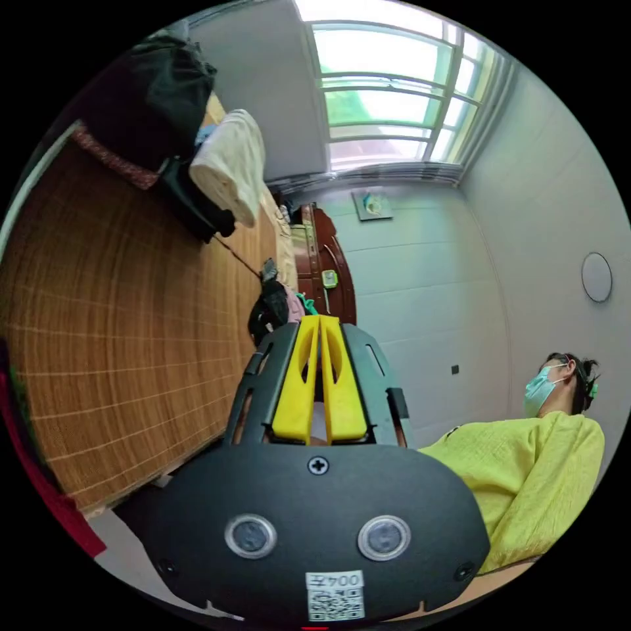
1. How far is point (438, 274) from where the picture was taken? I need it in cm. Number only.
233.8
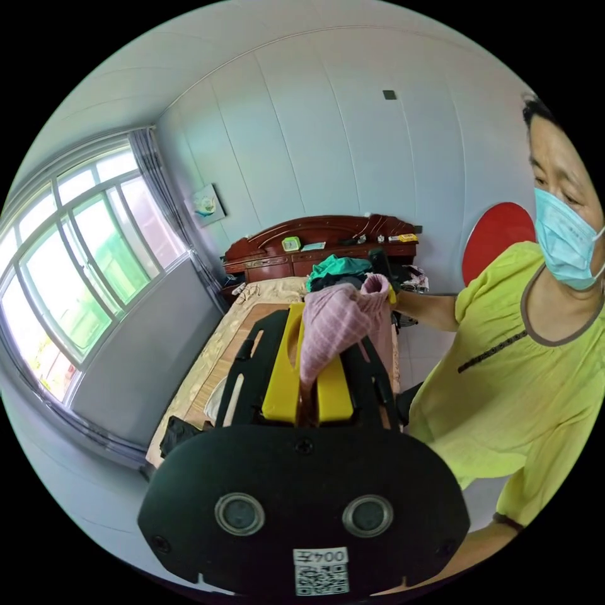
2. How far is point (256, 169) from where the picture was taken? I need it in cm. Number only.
179.0
